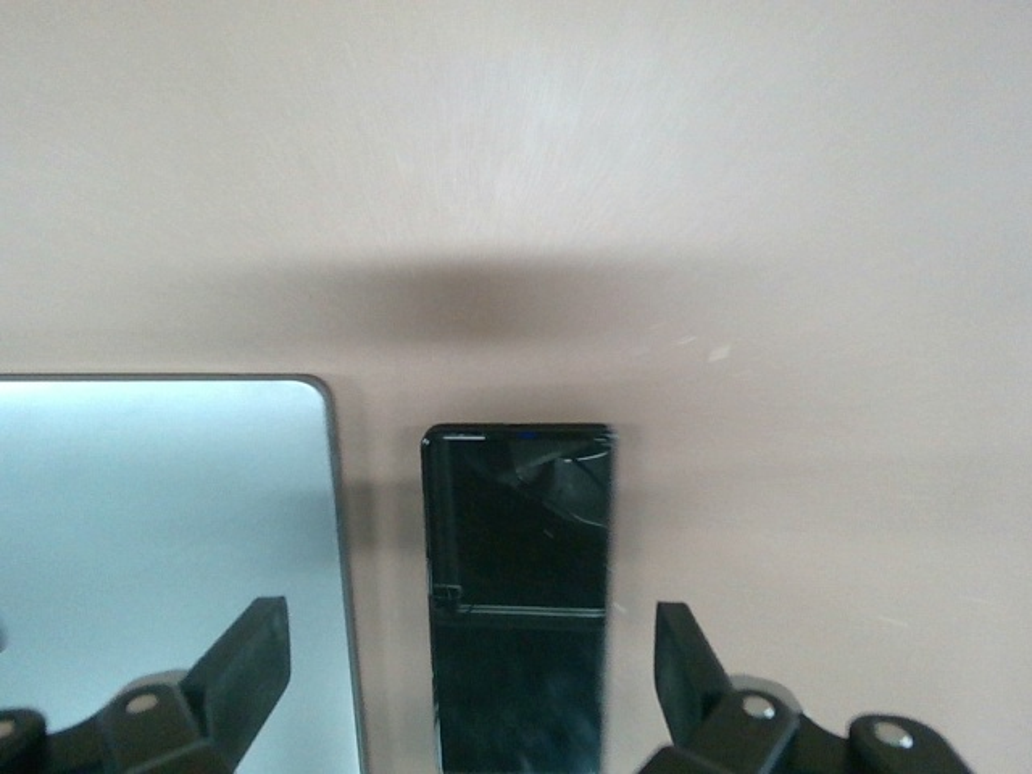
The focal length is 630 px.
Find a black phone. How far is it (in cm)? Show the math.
Location: (521, 582)
Edge pixels: (429, 599), (607, 599)
Apparent span = 607 − 429 = 178 px
Physical span ≈ 6.9 cm
Depth = focal length × physical span ÷ apparent span = 630 × 6.9 ÷ 178 = 24.4 cm
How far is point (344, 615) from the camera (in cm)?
24.7
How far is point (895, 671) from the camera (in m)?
0.259
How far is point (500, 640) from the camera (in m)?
0.248
